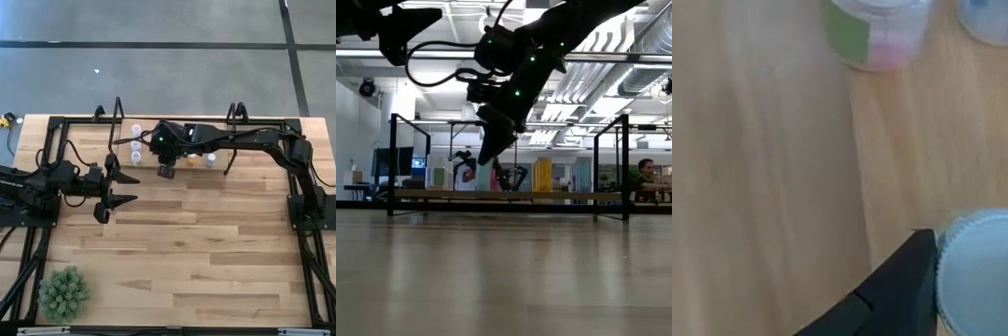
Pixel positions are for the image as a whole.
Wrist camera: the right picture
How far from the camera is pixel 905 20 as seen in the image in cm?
13.2

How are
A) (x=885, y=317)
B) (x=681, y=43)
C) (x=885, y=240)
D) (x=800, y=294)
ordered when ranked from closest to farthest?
1. (x=885, y=317)
2. (x=885, y=240)
3. (x=800, y=294)
4. (x=681, y=43)

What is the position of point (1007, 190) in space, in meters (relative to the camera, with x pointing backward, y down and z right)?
(-0.158, 0.008, 0.057)

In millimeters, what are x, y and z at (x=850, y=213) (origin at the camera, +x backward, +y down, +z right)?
(-203, 19, 5)

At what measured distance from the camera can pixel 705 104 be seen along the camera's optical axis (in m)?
0.213

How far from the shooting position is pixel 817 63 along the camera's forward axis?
216mm

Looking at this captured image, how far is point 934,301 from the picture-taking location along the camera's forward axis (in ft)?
0.291

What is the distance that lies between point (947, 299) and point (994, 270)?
1.0cm

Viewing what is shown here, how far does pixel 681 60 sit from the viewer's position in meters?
0.217

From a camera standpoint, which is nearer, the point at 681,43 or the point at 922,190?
the point at 922,190

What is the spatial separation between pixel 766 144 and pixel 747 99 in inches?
0.80

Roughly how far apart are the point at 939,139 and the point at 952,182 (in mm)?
15

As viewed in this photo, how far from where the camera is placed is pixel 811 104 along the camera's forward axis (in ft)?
0.697

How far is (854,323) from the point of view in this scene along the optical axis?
0.214 ft

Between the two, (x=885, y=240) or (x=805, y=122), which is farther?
(x=805, y=122)

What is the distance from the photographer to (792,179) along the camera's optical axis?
20.7 centimetres

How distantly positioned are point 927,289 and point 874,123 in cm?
9.0
